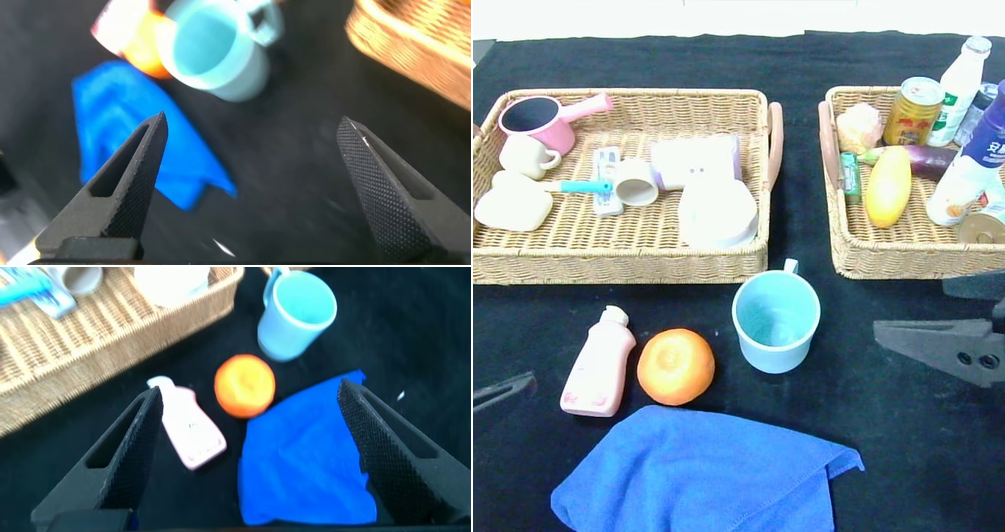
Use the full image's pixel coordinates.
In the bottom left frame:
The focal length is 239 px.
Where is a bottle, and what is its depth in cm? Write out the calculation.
Location: (190, 426)
Endpoints: (161, 376), (209, 460)
Span in the image = √((209 - 161)² + (460 - 376)²) = 97 px
Physical span ≈ 11.6 cm
Distance from the camera = focal length · physical span / span in the image = 239 · 11.6 / 97 = 28.6 cm
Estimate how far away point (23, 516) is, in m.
0.23
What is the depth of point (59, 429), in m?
0.27
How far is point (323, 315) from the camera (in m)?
0.29
